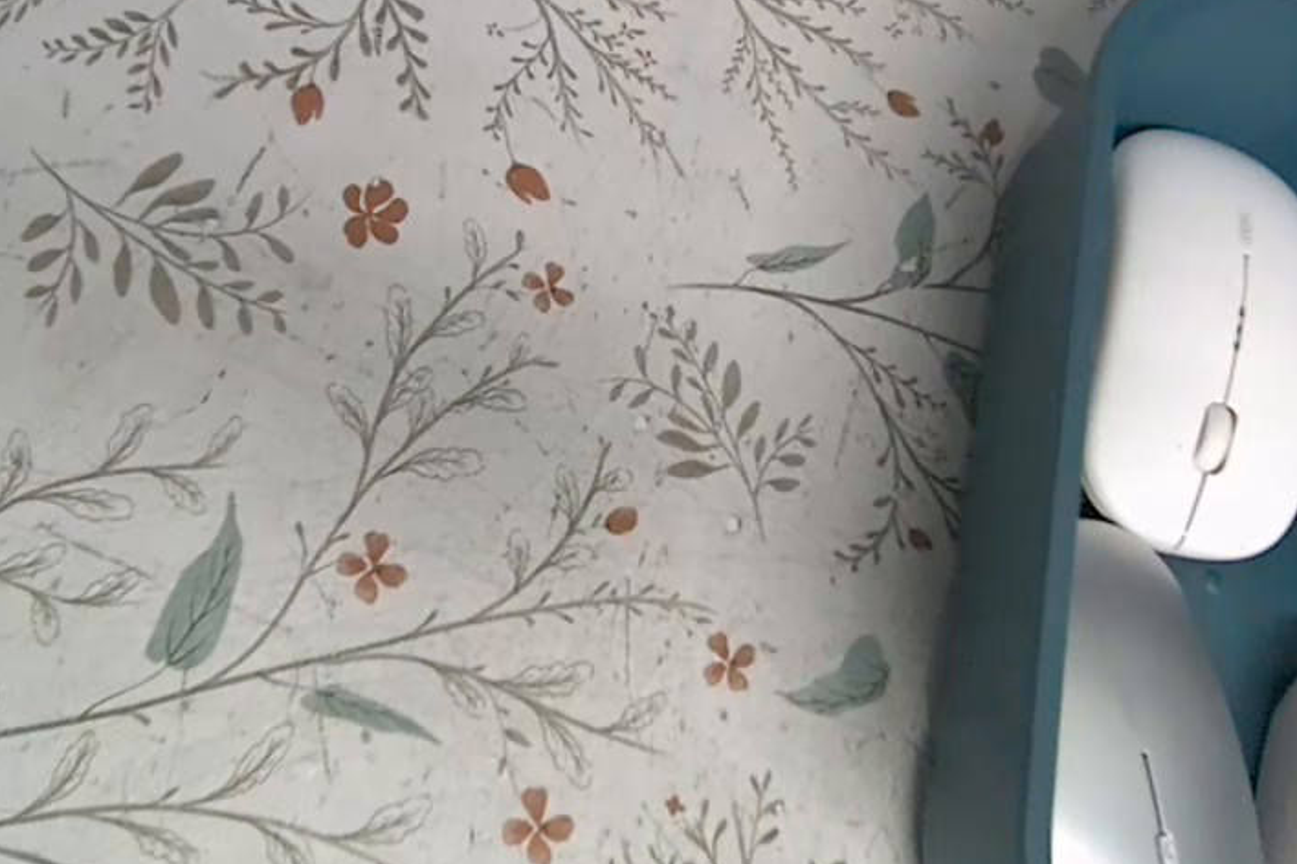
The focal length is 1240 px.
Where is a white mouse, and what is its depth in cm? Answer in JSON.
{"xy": [1222, 342], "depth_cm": 30.0}
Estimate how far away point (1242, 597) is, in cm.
31.3
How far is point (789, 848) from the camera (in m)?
0.27
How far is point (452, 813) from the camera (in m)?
0.26
